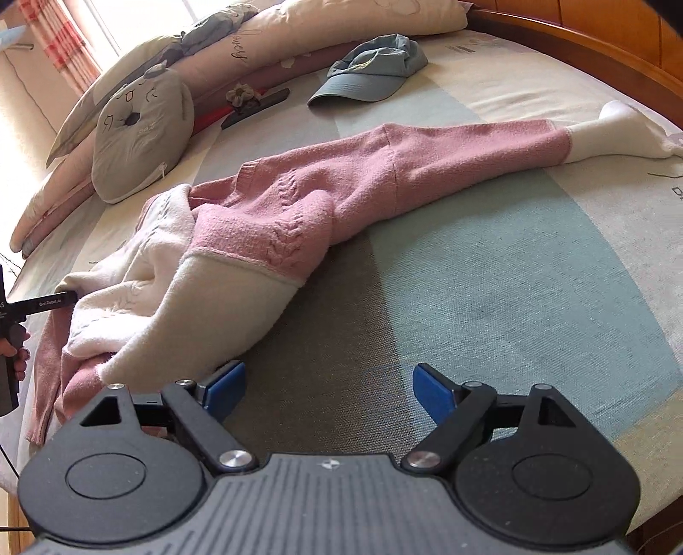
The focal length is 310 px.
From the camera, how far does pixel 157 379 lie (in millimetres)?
176

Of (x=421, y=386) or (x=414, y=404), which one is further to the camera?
(x=414, y=404)

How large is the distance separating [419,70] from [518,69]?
0.596 feet

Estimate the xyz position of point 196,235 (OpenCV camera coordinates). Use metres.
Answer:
(-0.092, -0.039, 0.203)

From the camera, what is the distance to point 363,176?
27.6cm

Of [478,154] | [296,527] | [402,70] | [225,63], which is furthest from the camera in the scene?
[225,63]

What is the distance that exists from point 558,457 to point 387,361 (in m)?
0.14

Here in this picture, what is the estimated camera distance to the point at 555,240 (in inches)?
7.22

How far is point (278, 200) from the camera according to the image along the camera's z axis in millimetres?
308

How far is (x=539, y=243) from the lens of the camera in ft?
0.62

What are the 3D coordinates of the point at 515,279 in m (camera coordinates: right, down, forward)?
(0.120, -0.009, 0.182)

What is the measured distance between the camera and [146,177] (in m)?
0.56

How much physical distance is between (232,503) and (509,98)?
0.48m

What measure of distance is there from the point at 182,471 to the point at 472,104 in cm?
45.1

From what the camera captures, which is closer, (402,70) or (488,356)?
(488,356)

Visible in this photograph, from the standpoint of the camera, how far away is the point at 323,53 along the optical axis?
2.077 feet

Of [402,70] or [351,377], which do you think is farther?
[402,70]

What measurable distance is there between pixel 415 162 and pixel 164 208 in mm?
229

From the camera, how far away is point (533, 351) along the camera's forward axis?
0.502 ft

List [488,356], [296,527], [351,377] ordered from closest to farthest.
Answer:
[296,527]
[488,356]
[351,377]

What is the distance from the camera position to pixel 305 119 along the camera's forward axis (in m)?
0.46

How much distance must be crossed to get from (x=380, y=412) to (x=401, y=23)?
81.9cm

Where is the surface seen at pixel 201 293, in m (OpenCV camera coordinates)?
(-0.078, 0.000, 0.183)
